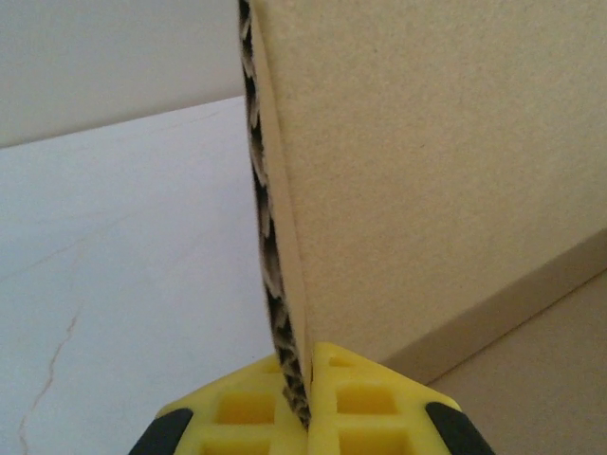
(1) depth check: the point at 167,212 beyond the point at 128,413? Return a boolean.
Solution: true
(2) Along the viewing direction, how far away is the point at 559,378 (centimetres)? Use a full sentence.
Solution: The camera is separated from the point at 559,378 by 20.4 centimeters.
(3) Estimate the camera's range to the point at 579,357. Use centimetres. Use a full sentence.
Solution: The distance between the lens and the point at 579,357 is 21.1 centimeters.
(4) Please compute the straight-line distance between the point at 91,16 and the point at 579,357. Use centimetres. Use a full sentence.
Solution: A straight line from the point at 91,16 to the point at 579,357 would be 44.0 centimeters long.
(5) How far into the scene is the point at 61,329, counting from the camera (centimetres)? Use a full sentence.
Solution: From the viewpoint of this photo, the point at 61,329 is 23.8 centimeters away.
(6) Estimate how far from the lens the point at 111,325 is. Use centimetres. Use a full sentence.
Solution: The camera sees the point at 111,325 at a depth of 23.9 centimeters.
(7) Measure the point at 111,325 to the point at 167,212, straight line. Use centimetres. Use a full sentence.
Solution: As the crow flies, the point at 111,325 to the point at 167,212 is 9.8 centimeters.
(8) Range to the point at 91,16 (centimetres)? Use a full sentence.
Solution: The distance from the camera to the point at 91,16 is 31.8 centimeters.
